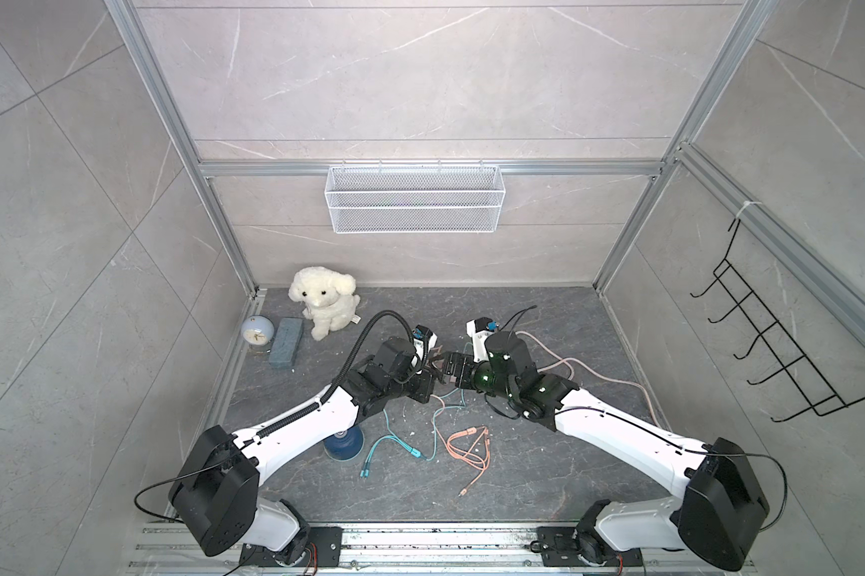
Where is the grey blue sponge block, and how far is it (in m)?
(288, 334), 1.067 m
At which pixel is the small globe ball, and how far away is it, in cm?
(257, 330), 102.2 cm
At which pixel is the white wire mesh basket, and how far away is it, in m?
(364, 205), 0.956 m
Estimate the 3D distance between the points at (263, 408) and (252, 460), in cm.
55.8
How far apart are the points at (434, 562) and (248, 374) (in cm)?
66.8
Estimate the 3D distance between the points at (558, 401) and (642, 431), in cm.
11.6
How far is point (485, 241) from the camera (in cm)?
114.2
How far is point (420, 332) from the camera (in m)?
0.728
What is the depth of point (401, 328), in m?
0.706
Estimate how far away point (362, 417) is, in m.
0.598
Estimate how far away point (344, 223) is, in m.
0.984
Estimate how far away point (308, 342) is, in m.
1.086
